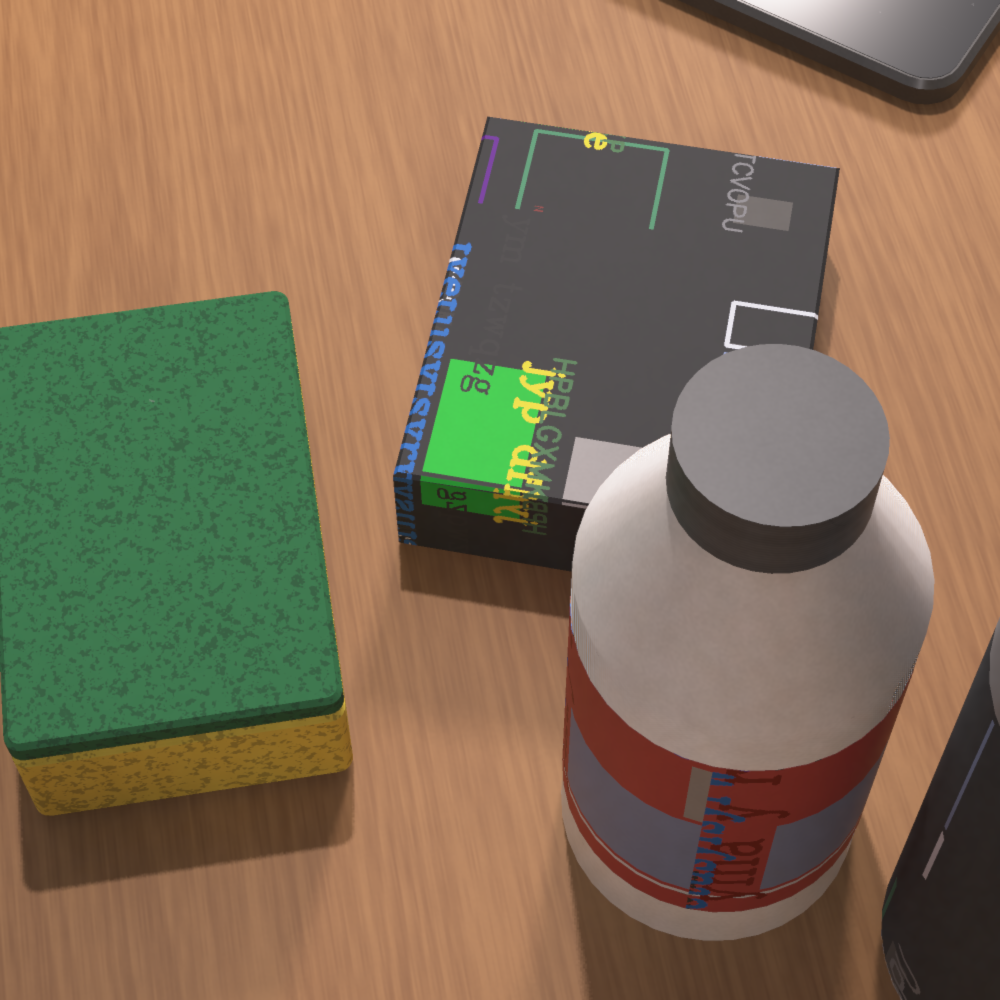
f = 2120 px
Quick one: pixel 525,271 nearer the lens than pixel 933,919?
No

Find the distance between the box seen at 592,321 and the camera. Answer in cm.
42.6

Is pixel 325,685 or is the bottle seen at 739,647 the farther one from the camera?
pixel 325,685

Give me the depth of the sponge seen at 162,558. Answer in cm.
39.2

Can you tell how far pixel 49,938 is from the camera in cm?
38.8

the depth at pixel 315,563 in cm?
39.2

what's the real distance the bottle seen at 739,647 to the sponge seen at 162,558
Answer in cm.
13.1

